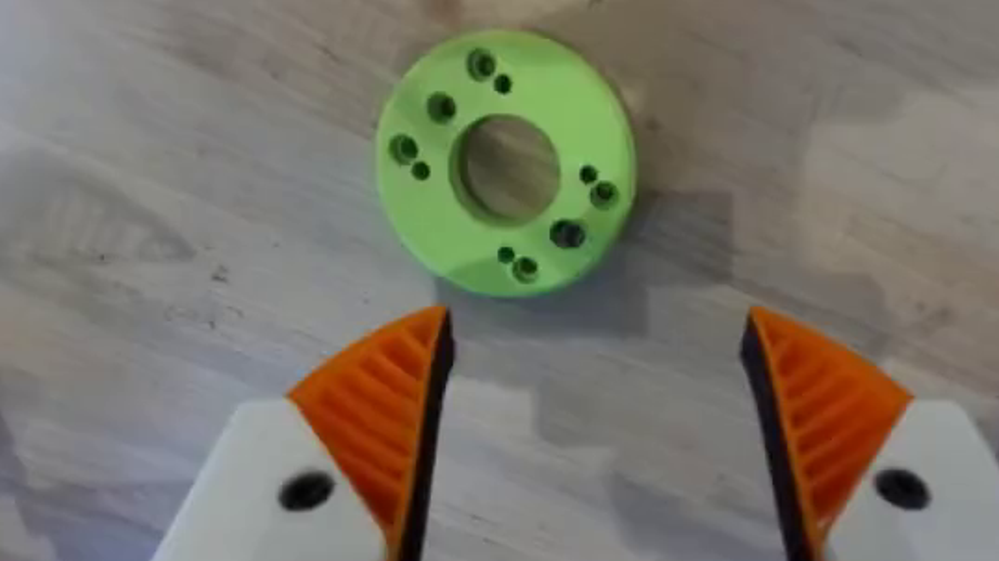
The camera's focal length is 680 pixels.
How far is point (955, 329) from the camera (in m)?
0.263
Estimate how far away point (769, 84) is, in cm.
23.5
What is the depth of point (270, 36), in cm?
23.4
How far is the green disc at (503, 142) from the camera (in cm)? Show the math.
True span ≈ 8.8 cm
Edge pixels: (495, 30), (516, 295)
Span in the image = sqrt((516 - 495)^2 + (295 - 30)^2) = 266 px
Depth = focal length * true span / span in the image = 680 * 8.8 / 266 = 22.5 cm
